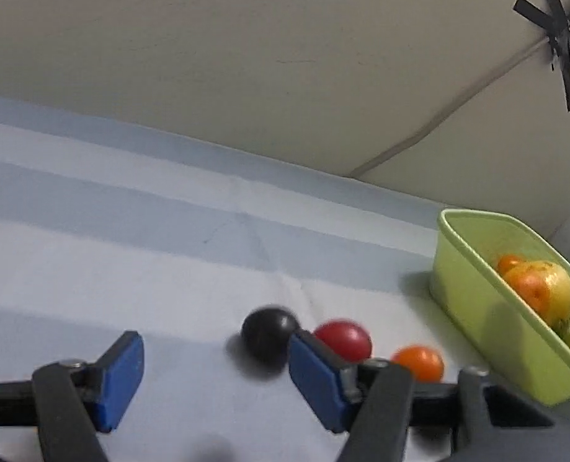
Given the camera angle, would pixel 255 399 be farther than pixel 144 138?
No

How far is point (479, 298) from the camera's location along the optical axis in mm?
279

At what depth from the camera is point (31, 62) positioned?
313 mm

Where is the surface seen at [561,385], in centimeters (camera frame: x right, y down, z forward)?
(17.1, 9.1, 23.3)

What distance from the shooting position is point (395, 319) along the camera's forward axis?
0.909 ft

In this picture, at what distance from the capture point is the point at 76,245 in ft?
0.699

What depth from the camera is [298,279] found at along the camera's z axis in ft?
0.883

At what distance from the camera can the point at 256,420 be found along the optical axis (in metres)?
0.176

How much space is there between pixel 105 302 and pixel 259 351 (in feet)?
0.235

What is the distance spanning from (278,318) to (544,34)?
46.2cm

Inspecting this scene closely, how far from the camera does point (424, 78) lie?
43.1 cm

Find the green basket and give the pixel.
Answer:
[459,267]

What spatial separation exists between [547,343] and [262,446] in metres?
0.177

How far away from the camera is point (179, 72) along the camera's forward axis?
36.2 cm

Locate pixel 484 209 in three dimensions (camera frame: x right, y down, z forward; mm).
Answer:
(265, -29, 573)

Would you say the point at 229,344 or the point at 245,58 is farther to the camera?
the point at 245,58

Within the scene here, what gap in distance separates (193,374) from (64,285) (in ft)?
0.233

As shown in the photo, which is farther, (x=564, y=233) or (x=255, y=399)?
(x=564, y=233)
